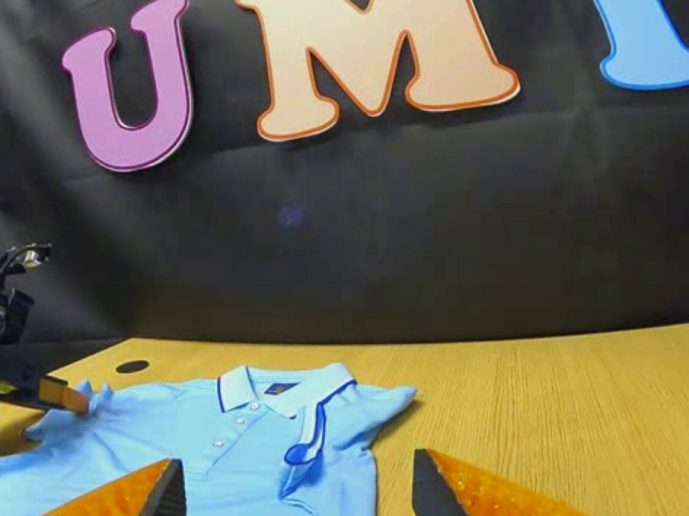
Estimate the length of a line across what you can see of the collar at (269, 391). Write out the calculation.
True size ≈ 14.5 cm
Opposite edges: (219, 393), (340, 389)
Size in pixels = √((340 − 219)² + (393 − 389)²) = 121 px
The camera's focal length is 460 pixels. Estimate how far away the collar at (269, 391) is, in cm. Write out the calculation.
Distance = focal length × true size ÷ size in pixels = 460 × 14.5 ÷ 121 = 55.1 cm
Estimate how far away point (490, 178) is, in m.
0.557
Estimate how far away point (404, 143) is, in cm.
58.7
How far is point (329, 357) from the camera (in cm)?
64.3
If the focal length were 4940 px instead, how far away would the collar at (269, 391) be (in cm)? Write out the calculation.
Distance = focal length × true size ÷ size in pixels = 4940 × 14.5 ÷ 121 = 592.0 cm
